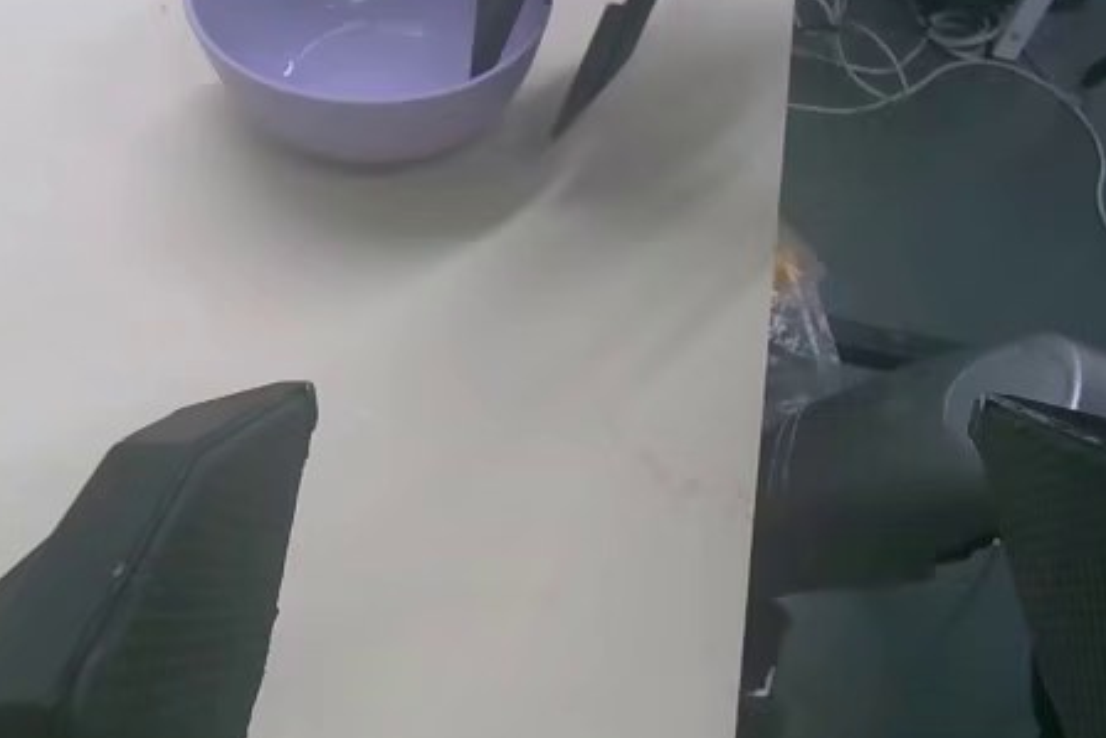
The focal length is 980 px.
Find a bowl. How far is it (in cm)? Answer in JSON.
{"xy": [329, 1], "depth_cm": 38.0}
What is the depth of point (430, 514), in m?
0.283
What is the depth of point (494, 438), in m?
0.299
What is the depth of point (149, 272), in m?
0.320
